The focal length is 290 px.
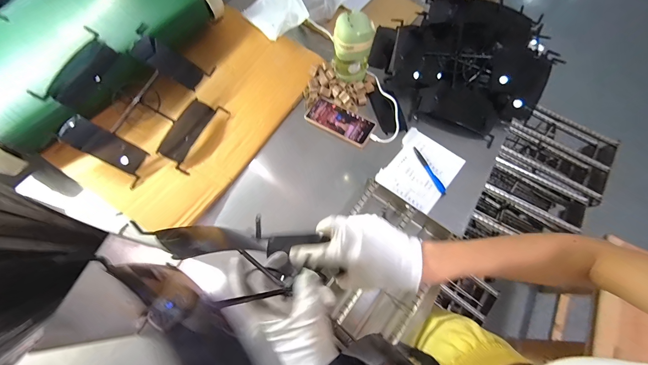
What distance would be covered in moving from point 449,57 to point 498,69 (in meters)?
0.181

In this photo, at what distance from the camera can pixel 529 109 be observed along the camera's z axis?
0.784 meters

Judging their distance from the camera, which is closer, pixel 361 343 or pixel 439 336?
pixel 361 343

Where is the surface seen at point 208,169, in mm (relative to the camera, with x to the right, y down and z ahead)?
(-254, -28, 625)

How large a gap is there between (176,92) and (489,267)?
68.0 centimetres

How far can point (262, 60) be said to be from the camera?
740mm

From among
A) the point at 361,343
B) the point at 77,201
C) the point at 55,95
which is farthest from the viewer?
the point at 77,201

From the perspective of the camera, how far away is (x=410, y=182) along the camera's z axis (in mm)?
624

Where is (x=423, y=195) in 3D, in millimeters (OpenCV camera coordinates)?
(213, 28, 611)

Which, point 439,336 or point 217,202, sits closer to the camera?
point 439,336

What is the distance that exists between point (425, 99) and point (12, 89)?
917 mm

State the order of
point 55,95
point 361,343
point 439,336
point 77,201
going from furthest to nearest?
1. point 77,201
2. point 55,95
3. point 439,336
4. point 361,343

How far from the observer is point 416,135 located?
661mm

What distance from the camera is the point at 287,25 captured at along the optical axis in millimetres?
761

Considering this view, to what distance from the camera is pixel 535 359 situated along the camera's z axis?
0.769 m

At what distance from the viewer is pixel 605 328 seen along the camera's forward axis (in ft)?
2.206

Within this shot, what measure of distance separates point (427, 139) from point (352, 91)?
21.4 centimetres

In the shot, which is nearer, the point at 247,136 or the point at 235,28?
the point at 247,136

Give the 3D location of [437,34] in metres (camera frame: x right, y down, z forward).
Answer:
(0.296, -0.385, 0.743)

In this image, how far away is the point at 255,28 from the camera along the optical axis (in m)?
0.757

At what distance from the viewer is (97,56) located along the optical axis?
592mm

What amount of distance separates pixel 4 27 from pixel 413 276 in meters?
0.913

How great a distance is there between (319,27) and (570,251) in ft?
2.393
